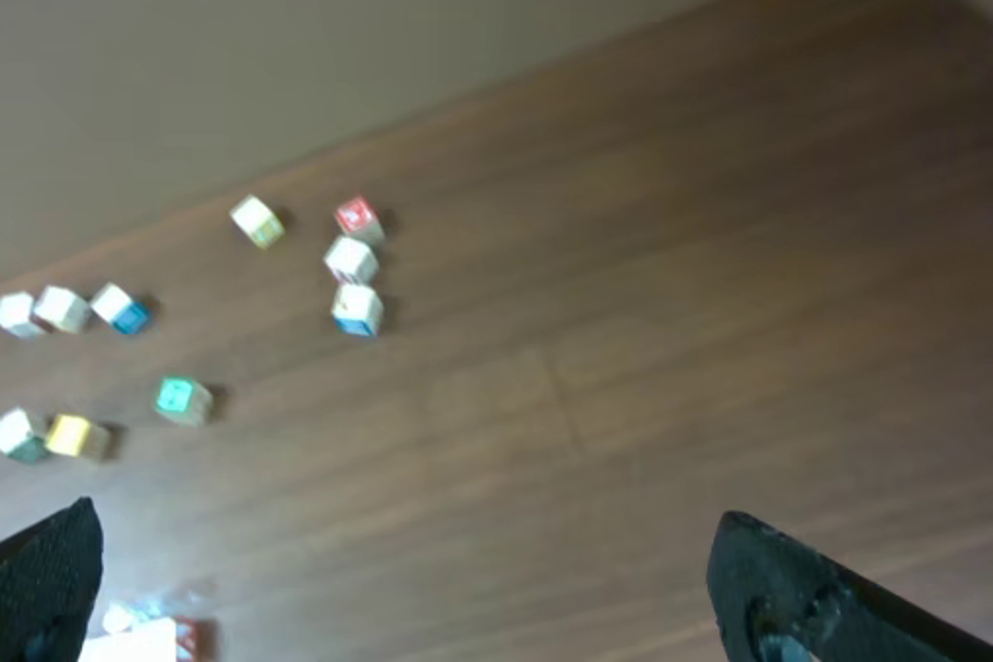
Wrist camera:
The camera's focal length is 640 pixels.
Estimate the distance from the fingertips to the neighbour cube seen at (356,307). Answer in m. No need to be exact. 0.44
